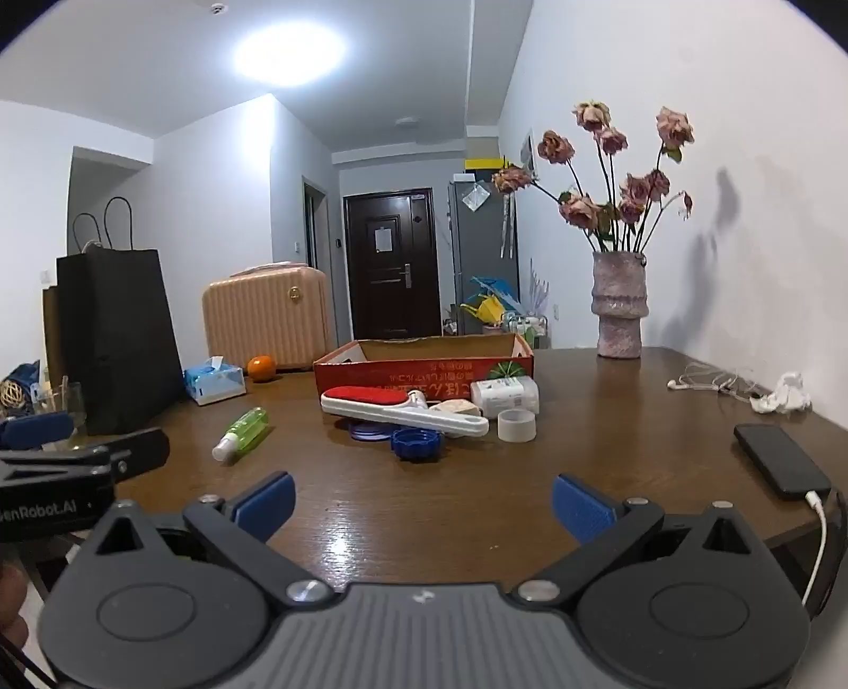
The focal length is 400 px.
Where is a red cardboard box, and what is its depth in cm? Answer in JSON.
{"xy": [440, 367], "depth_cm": 55.6}
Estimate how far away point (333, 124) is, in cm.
339.9
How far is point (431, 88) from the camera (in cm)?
280.9
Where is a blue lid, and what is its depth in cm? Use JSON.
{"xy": [411, 443], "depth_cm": 40.0}
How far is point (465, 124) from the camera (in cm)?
343.1
